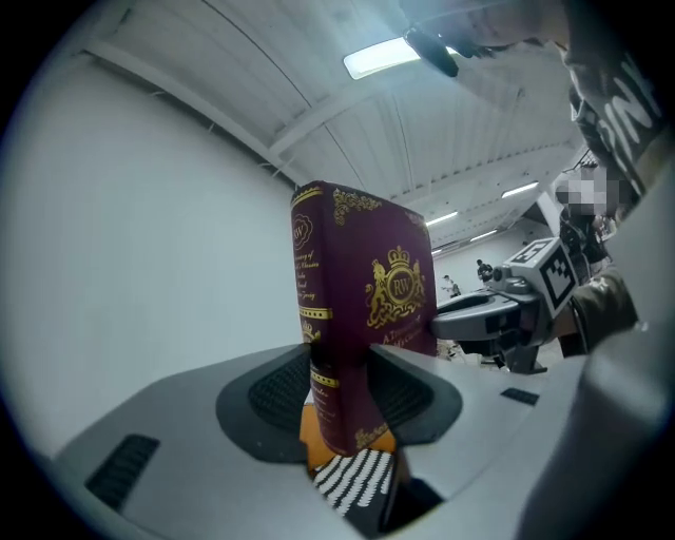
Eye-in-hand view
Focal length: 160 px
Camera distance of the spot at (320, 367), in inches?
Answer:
~3.9 inches.
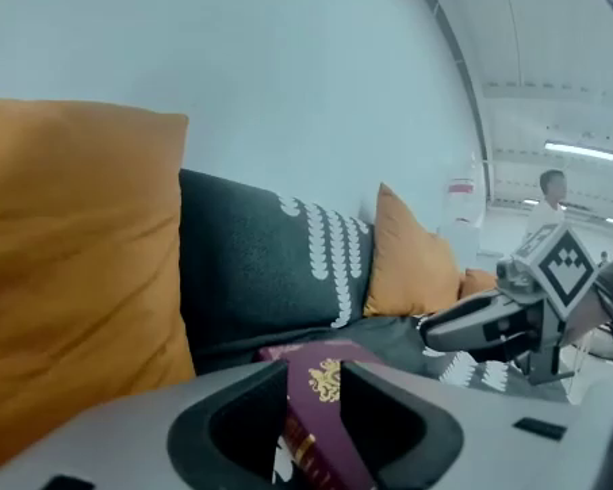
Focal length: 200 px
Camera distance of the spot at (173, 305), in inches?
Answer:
~7.2 inches.
